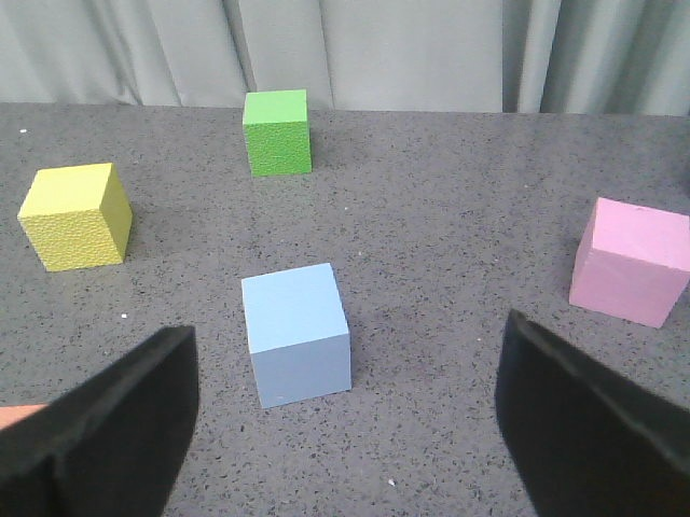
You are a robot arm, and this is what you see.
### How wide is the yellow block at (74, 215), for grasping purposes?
3.6 in.

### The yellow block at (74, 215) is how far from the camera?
16.0 in.

